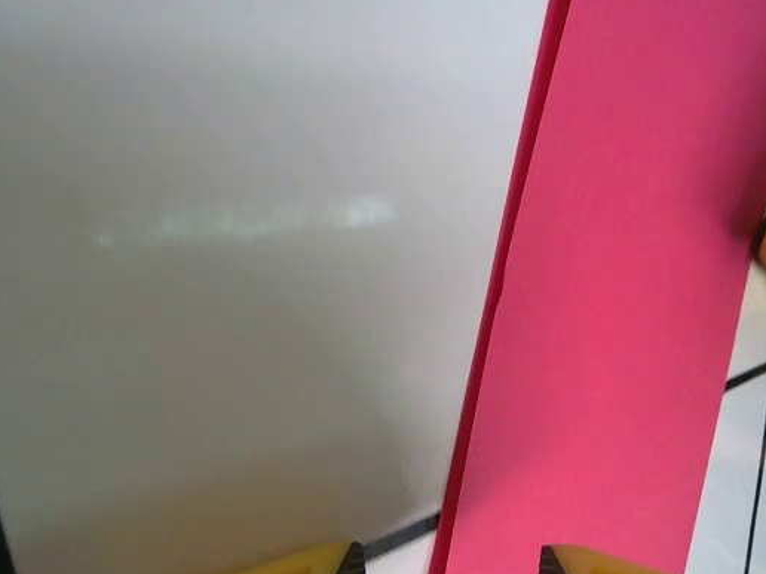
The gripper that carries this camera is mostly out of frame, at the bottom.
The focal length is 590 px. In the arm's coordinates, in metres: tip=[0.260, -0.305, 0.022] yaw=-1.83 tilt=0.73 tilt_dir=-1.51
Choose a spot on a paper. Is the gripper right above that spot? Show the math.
Paper: at (625, 325)
Going straight down, the gripper lands at: (407, 538)
Gap right in the image ≈ 0.059 m
Gap up in the image ≈ 0.031 m
Image right, in the arm's axes = (cos(yaw), sin(yaw)) = (cos(-1.83), sin(-1.83)) = (-0.256, -0.967)
Image up, in the arm's axes = (-sin(yaw), cos(yaw)) = (0.967, -0.256)
Move = gap right × image right + gap up × image up = 0.059 × (-0.256, -0.967) + 0.031 × (0.967, -0.256) = (0.015, -0.065) m
New position = tip + move = (0.260, -0.305) + (0.015, -0.065) = (0.275, -0.370) m
Length of the move = √(0.015² + (-0.065)²) = 0.067 m
Lined up (within 0.02 m)? 0.067 ≥ 0.02, so no
